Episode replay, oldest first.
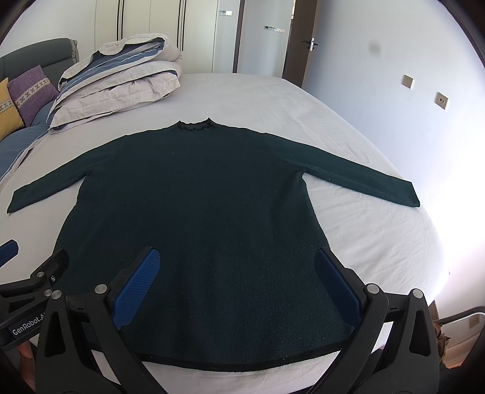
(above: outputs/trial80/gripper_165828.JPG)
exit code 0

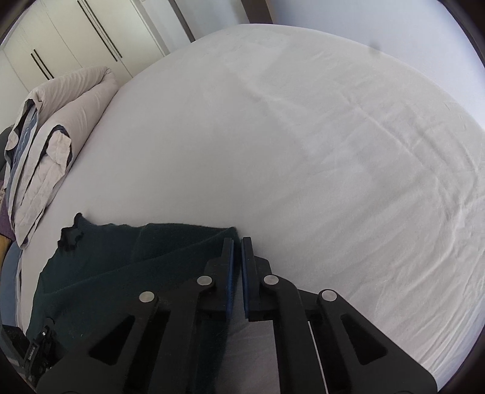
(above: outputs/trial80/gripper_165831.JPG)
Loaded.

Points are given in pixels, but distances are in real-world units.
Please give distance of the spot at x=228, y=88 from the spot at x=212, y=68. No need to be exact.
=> 183mm.
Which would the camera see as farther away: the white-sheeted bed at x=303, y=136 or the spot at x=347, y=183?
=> The white-sheeted bed at x=303, y=136.
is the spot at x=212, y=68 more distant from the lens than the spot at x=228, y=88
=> Yes.
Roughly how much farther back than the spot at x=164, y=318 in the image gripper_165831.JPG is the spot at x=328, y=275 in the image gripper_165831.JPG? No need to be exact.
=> 64mm.
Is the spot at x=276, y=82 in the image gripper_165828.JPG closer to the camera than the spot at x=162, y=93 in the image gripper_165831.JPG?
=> No.
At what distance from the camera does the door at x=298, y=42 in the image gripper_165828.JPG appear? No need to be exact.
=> 1880mm.
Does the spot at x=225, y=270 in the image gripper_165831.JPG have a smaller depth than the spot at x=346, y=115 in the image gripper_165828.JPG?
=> Yes.
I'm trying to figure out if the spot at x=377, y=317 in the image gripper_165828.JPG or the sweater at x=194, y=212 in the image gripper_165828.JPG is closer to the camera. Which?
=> The spot at x=377, y=317 in the image gripper_165828.JPG.
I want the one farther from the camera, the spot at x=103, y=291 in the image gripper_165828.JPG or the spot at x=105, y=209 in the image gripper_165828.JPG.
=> The spot at x=105, y=209 in the image gripper_165828.JPG.
